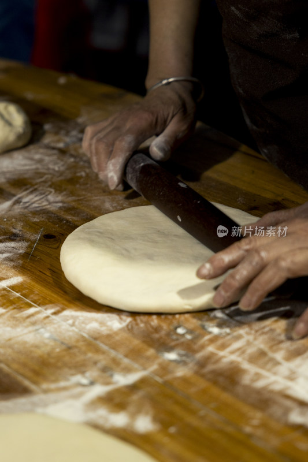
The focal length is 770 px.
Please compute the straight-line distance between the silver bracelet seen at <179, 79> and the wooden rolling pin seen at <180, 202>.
The vector from the silver bracelet seen at <179, 79> to the wooden rolling pin seen at <180, 202> has a length of 24.1 cm.
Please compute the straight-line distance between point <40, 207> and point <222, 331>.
The vector from point <40, 207> to point <222, 331> has a length of 28.4 cm.
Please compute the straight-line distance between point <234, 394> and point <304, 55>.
The vector from point <234, 394> to point <304, 55> has a length of 36.7 cm.
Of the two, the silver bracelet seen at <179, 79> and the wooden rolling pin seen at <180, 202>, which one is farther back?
Of the silver bracelet seen at <179, 79> and the wooden rolling pin seen at <180, 202>, the more remote from the camera is the silver bracelet.
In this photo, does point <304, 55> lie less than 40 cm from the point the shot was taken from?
No
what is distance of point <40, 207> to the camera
From the lens, point <40, 207> is about 86.2 cm away.
